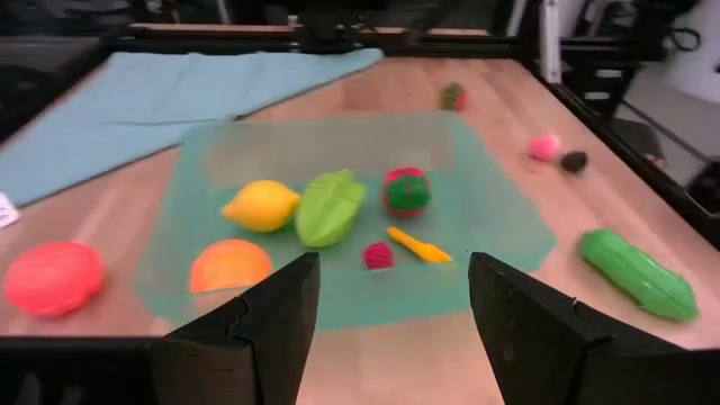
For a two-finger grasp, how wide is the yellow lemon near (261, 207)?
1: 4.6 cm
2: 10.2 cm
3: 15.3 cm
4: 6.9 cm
1: 4.6 cm
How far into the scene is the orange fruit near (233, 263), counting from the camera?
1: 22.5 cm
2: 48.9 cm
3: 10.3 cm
1: 22.5 cm
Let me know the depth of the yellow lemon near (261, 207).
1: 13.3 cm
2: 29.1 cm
2: 29.1 cm
